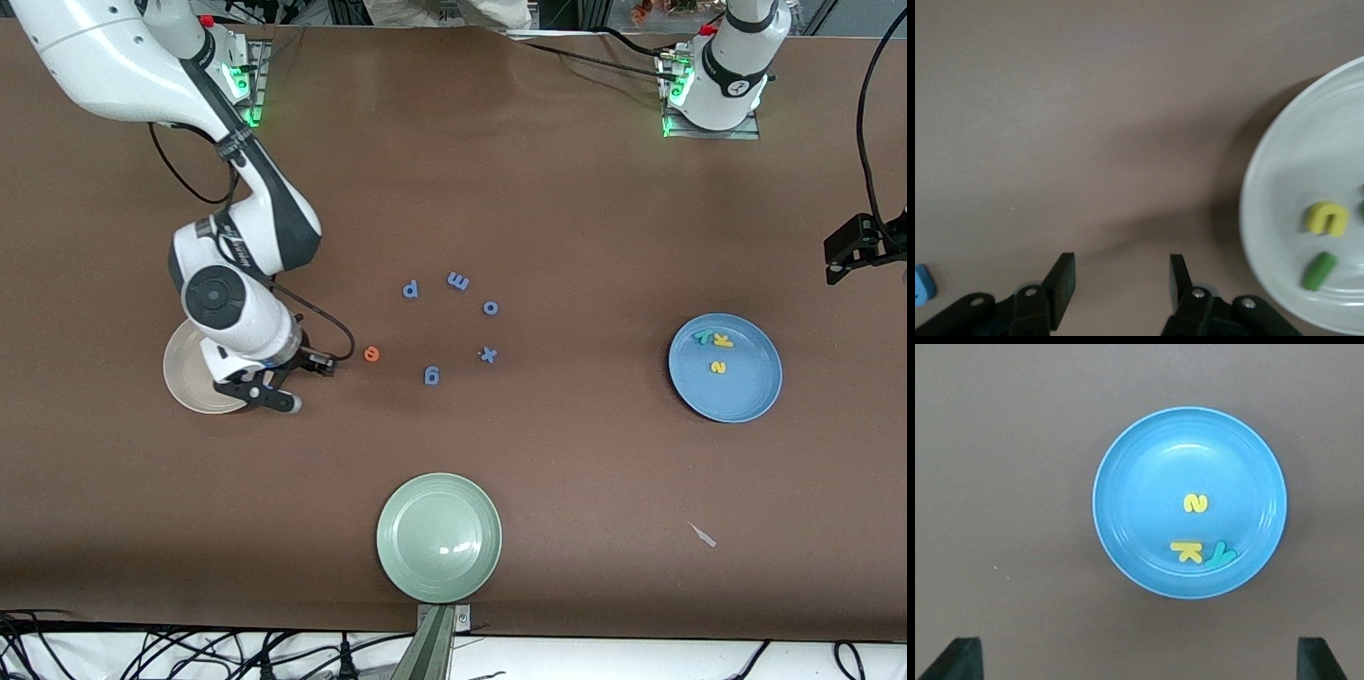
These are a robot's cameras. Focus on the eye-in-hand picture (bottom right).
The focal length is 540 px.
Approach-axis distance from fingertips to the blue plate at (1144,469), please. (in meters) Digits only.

0.398

